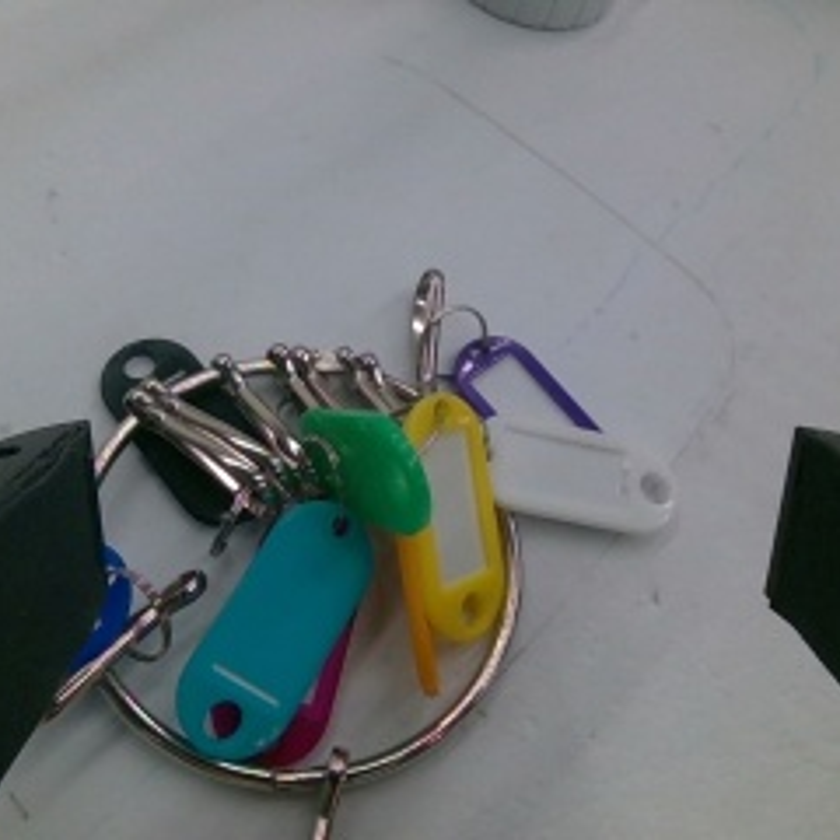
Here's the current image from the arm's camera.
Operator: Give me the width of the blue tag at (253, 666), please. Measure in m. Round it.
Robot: 0.02 m
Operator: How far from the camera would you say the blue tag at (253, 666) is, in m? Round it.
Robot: 0.13 m
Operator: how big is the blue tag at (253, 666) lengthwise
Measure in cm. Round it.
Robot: 5 cm
